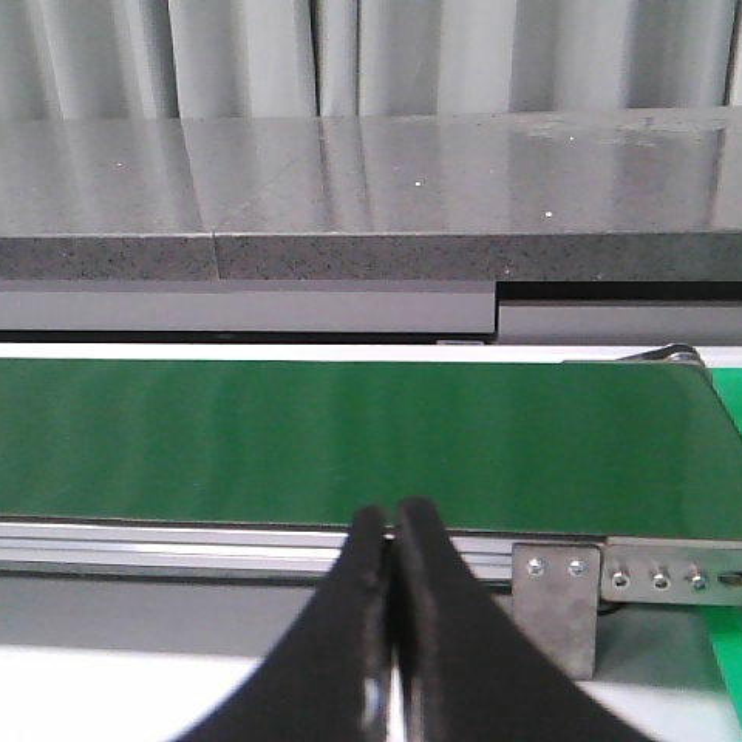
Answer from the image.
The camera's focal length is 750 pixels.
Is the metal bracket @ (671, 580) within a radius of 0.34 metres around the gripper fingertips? Yes.
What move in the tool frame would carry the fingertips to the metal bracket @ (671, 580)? Right by 0.104 metres; down by 0.107 metres; forward by 0.136 metres.
